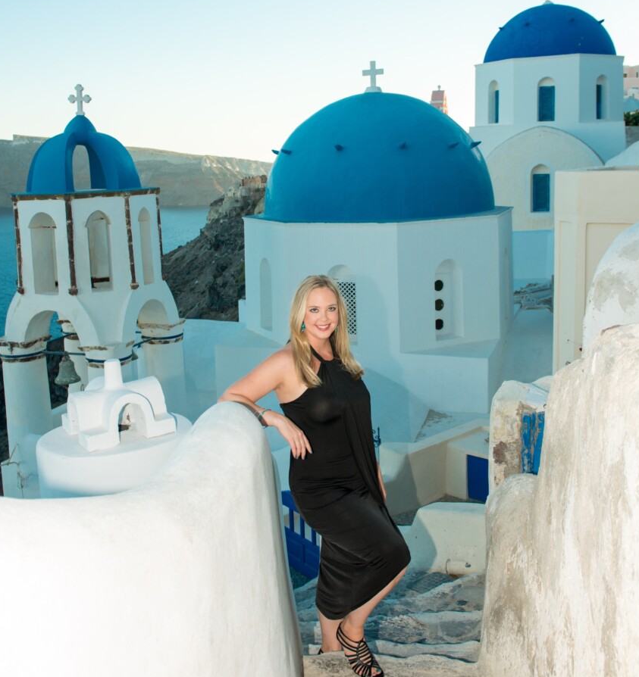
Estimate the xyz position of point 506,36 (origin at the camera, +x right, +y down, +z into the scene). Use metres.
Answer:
(4.33, -6.99, 20.54)

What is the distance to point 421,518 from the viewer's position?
654cm

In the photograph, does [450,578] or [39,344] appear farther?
[39,344]

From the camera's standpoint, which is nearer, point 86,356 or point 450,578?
point 450,578

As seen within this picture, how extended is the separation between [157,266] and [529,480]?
28.6ft

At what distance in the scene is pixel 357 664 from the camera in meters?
3.22

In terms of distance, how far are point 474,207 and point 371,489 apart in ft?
33.0

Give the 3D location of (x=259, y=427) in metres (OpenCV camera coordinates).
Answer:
(-0.19, 0.28, 2.81)

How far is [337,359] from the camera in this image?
3245 mm

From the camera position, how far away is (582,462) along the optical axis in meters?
2.20

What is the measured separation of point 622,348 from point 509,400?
3791 millimetres

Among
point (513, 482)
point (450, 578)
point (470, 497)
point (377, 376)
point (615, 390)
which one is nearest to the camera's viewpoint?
point (615, 390)

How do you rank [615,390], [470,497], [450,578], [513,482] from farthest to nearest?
[470,497] > [450,578] > [513,482] > [615,390]

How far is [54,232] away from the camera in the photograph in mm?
10550

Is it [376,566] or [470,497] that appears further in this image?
[470,497]

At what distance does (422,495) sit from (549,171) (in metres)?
11.2

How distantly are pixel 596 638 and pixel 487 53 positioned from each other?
20523 mm

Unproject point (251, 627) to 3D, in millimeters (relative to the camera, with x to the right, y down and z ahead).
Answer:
(-188, 799, 2442)

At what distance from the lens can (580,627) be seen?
2.20 m

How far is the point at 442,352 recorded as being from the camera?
12103 mm

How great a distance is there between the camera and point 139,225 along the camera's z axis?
36.8ft

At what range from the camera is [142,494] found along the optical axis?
2.15 m

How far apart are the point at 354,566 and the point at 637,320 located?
1.46 meters
